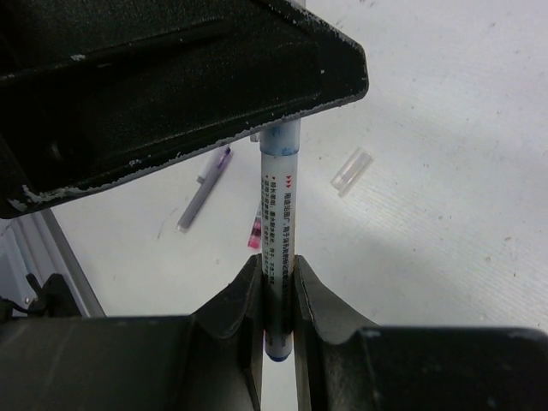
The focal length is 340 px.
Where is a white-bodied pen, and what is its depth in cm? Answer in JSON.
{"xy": [278, 197], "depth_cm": 11.1}
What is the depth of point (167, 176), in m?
0.413
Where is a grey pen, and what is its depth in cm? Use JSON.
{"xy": [201, 193], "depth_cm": 36.6}
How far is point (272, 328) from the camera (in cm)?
13.0
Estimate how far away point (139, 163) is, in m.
0.074
